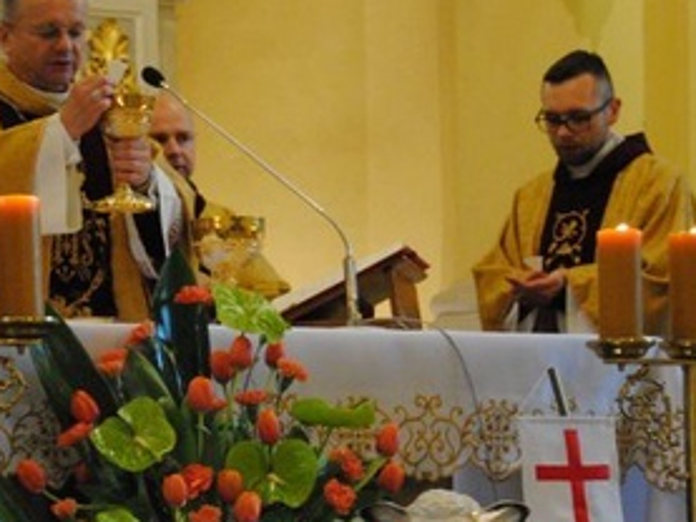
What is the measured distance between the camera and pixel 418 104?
32.1ft

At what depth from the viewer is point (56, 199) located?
5.12 metres

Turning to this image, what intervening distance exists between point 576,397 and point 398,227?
187 inches

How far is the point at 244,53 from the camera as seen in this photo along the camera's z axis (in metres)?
9.69

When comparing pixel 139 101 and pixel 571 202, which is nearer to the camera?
pixel 139 101

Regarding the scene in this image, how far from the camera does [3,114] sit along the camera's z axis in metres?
5.75

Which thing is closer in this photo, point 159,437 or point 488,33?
point 159,437

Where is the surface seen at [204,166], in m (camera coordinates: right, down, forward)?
(-0.50, -0.33, 9.31)

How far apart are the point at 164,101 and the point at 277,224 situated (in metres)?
2.76

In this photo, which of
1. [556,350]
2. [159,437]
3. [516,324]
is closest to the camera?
[159,437]

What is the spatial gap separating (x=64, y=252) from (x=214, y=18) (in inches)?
163

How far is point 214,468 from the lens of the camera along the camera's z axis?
410 centimetres

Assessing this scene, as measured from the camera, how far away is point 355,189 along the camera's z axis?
970cm

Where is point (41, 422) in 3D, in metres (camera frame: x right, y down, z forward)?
(-0.50, 0.27, 4.34)

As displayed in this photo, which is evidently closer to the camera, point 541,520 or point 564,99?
point 541,520

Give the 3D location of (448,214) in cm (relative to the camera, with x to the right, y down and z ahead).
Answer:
(36, -17, 969)

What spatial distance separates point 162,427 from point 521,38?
5598mm

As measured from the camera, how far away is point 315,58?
9698mm

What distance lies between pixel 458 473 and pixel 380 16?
5.08m

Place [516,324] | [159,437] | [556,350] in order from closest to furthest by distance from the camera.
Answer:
[159,437], [556,350], [516,324]

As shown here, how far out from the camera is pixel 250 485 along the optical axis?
4.06 meters

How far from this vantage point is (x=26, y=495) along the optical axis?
13.4ft

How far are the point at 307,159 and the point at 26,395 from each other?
5352 mm
